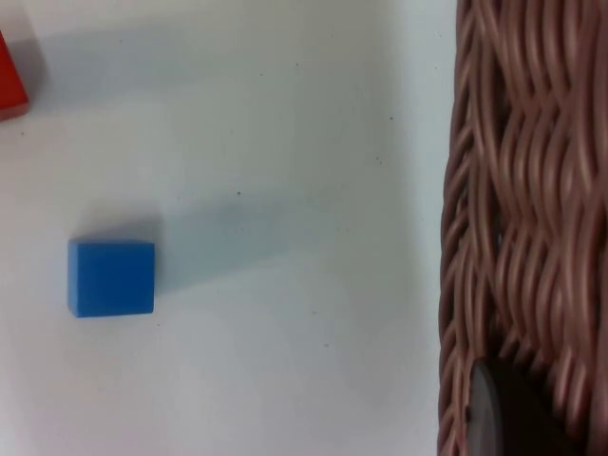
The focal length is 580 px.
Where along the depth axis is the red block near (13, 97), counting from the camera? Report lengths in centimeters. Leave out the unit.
20.9
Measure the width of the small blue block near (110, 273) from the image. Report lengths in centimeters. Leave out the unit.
3.2
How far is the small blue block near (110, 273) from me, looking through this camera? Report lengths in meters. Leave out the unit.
0.225
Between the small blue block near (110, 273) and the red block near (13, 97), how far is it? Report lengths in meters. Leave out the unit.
0.071
